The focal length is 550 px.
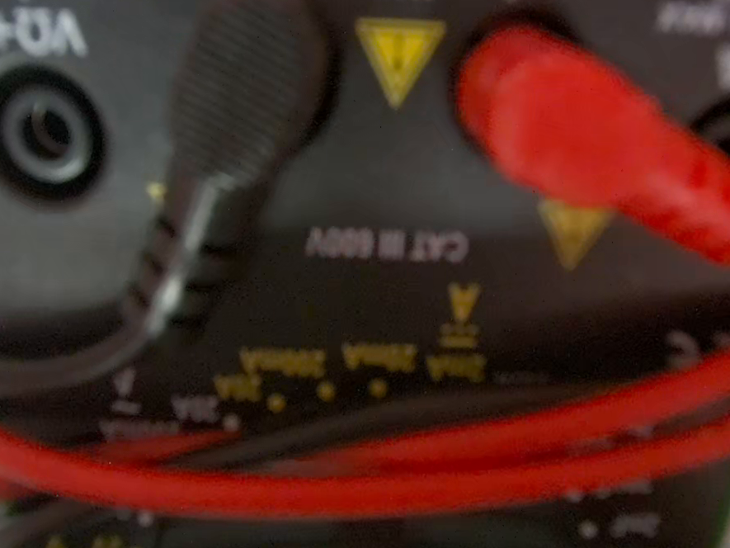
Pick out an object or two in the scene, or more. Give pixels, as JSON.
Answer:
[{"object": "green multimeter", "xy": [375, 188]}]

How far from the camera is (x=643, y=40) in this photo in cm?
4.9

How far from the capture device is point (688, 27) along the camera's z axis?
49 mm

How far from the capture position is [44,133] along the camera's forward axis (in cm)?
5.1

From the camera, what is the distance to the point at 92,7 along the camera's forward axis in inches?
1.86

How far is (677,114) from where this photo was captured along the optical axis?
0.051m

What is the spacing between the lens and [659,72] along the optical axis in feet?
0.165

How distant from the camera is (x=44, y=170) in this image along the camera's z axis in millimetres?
51

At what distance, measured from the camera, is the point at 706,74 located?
0.050 meters
